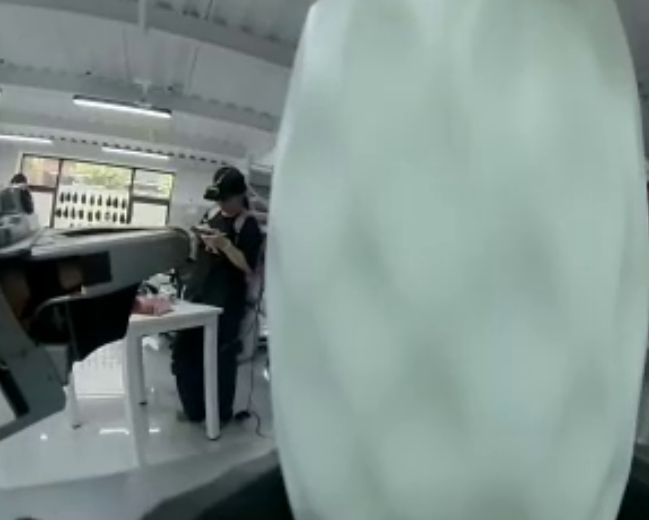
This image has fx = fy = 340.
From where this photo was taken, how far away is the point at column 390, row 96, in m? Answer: 0.048 metres.
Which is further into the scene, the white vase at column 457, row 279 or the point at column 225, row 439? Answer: The point at column 225, row 439.
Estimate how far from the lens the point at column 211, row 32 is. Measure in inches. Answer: 108.3 inches.
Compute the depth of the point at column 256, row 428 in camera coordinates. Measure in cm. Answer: 214.1 centimetres.
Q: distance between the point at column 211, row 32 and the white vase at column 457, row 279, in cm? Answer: 344.6 centimetres.
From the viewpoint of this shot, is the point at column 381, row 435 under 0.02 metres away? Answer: No.
